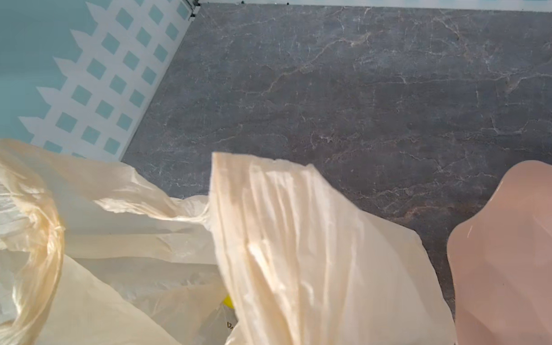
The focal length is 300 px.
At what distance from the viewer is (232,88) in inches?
24.32

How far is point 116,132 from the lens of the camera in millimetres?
757

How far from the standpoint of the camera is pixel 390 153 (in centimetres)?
42.2

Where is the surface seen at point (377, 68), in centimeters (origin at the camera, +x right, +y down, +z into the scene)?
(16.4, -15.3, 48.3)

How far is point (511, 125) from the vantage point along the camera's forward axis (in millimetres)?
362

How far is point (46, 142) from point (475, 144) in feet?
2.487

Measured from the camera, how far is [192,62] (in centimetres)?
70.2

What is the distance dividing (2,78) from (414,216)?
2.316 ft

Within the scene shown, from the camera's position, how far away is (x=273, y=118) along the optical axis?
0.545m

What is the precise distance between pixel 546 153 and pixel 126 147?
2.539ft

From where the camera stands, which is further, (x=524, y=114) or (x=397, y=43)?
(x=397, y=43)

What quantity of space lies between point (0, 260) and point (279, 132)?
1.306 feet

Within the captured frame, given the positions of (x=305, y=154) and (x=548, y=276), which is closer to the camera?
(x=548, y=276)

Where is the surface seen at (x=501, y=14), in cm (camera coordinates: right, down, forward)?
(32.2, -20.9, 41.9)

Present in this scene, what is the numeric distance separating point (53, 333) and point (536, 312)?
403 mm

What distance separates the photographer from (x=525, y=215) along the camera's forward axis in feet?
0.972

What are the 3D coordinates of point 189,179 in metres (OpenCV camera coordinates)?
(-0.156, 0.014, 0.582)

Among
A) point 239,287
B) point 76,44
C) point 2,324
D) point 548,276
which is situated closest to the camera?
point 239,287

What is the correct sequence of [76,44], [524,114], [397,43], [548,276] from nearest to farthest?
[548,276]
[524,114]
[397,43]
[76,44]

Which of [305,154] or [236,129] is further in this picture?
[236,129]

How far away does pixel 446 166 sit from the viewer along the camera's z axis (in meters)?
0.380

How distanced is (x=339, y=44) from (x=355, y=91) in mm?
99

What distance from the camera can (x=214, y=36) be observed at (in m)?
0.698
